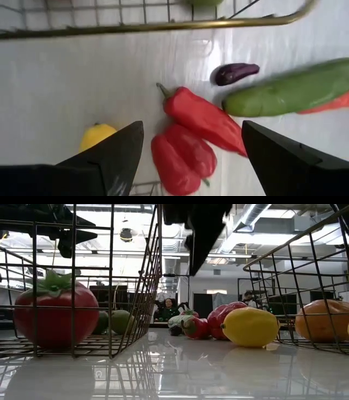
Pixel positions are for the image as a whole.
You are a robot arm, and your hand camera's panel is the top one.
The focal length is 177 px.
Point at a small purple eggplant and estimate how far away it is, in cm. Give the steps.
Pixel: (234, 73)
Edge pixels: (214, 79), (253, 64)
Size in pixels = √((253 - 214)² + (79 - 64)²) = 42 px
Real size ≈ 5.0 cm
Depth = focal length × real size / size in pixels = 177 × 5.0 / 42 = 21.1 cm
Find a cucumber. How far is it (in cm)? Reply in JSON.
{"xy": [288, 89], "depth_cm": 19.8}
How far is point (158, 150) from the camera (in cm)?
19.4
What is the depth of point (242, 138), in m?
0.106
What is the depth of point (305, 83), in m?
0.196
